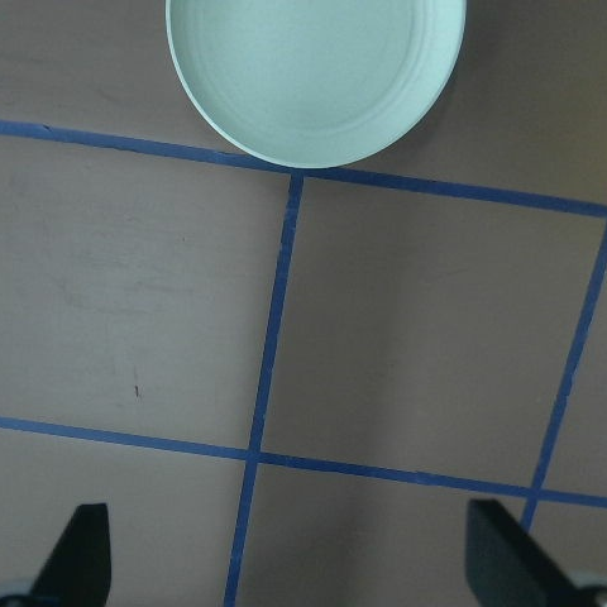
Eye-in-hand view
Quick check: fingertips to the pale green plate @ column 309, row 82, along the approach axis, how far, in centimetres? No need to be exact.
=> About 28 cm.
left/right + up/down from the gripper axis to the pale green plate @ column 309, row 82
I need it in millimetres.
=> Go 38 mm right and 189 mm up.
